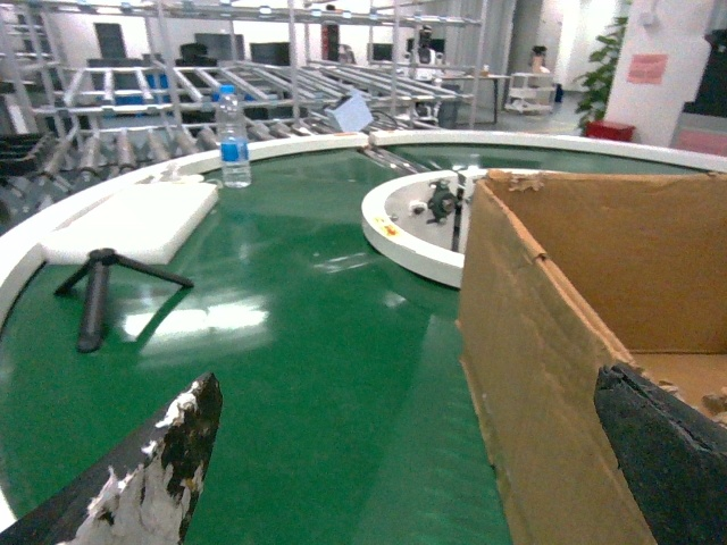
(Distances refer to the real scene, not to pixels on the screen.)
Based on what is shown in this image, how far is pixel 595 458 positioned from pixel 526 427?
85 mm

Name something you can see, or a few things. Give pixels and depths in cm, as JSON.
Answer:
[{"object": "green conveyor", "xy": [295, 340], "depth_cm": 53.1}]

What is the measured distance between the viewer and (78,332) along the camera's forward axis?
515 mm

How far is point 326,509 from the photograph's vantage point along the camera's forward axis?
341 mm

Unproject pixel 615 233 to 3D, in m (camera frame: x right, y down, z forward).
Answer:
(0.223, -0.049, 0.427)

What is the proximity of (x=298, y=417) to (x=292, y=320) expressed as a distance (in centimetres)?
16.8

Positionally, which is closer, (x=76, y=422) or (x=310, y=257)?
(x=76, y=422)

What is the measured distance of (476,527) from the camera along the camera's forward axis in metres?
0.328

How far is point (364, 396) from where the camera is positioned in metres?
0.448

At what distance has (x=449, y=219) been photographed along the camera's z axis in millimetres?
1095

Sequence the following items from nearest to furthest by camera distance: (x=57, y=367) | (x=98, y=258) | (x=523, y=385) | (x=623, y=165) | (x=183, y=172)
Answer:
(x=523, y=385), (x=57, y=367), (x=98, y=258), (x=183, y=172), (x=623, y=165)

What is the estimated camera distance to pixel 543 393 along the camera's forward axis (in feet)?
0.815

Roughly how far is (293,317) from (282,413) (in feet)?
0.550

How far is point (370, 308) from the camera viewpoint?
59.5 cm

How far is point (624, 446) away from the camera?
0.307ft

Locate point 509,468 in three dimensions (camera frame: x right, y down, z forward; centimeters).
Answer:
(9.1, 12.6, 31.3)

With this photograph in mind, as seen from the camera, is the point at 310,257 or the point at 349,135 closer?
the point at 310,257

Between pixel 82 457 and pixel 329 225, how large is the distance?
56.7 cm
